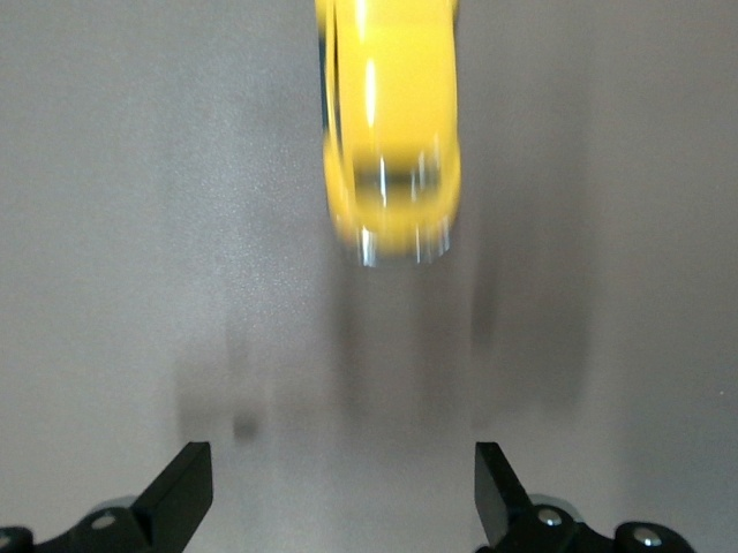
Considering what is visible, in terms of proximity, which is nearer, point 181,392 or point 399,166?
point 399,166

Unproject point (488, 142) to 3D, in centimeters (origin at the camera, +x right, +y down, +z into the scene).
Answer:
(4.3, -5.2, 16.5)

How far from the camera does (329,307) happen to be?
0.169m

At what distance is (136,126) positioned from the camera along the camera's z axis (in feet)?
0.515

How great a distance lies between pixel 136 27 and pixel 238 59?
0.036m

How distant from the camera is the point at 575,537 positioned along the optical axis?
3.86 inches

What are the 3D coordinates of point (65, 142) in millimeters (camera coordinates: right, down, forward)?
(-108, -49, 156)

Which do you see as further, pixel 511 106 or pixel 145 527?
pixel 511 106

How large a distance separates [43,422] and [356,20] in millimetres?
179

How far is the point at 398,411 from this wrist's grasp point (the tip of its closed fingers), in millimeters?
26

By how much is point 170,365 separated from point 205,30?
0.399 ft

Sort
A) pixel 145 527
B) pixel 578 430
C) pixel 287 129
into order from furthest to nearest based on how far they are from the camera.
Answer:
pixel 578 430, pixel 287 129, pixel 145 527

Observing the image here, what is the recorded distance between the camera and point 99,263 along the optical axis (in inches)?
6.37

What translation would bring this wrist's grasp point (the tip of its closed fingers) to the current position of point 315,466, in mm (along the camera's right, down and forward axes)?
(-12, 11, 12)

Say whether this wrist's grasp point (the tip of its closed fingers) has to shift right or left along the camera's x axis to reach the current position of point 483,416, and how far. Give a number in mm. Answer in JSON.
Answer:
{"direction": "right", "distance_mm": 55}

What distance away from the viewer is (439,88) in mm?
121

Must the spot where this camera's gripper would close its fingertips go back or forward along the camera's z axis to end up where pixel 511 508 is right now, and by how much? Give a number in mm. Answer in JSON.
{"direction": "back", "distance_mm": 52}

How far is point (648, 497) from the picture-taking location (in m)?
0.187

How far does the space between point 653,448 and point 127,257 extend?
222mm

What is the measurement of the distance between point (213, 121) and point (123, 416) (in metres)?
0.116

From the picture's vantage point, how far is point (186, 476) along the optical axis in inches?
5.13

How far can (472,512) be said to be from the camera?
0.601 feet

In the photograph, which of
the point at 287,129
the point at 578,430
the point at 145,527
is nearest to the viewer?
the point at 145,527

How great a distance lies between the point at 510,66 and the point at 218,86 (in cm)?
10.5

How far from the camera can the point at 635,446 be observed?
18.4cm

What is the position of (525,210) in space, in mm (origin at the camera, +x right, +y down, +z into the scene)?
(58, -27, 169)
